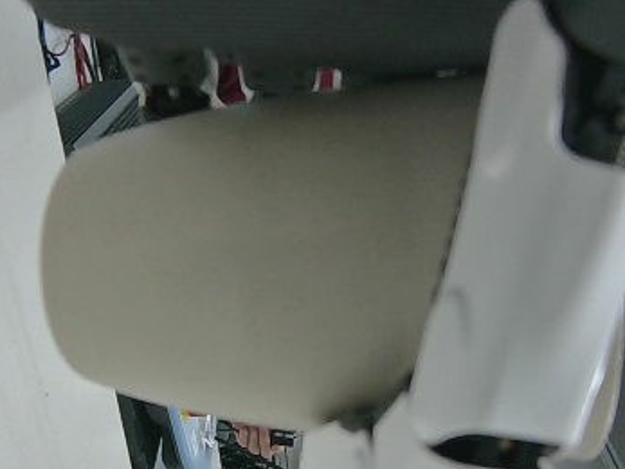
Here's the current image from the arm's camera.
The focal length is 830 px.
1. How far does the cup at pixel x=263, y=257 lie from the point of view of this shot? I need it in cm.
about 11.7 cm
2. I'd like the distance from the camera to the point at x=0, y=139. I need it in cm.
about 40.7 cm
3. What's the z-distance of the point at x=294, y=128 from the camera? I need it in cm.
about 12.2 cm
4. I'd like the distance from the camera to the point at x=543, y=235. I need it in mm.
about 80 mm
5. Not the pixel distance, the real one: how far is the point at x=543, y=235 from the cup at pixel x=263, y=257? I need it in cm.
about 4.7 cm
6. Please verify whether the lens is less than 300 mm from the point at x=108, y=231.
yes
